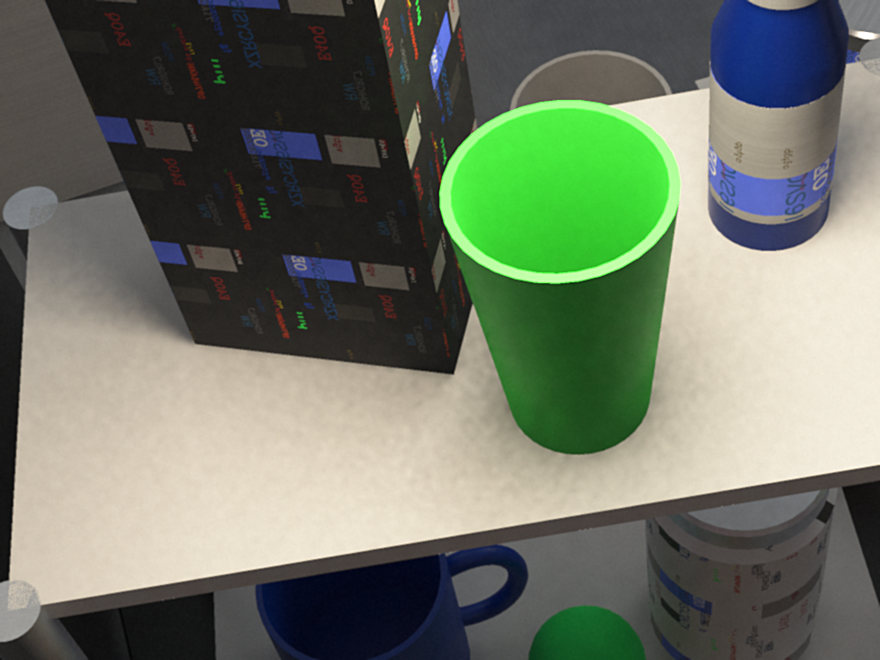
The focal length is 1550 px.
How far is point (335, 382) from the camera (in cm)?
53.1
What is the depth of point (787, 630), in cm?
70.8
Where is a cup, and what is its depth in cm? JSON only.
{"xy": [559, 221], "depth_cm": 48.4}
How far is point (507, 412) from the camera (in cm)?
51.5
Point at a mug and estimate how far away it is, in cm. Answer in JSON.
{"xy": [386, 608], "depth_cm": 79.5}
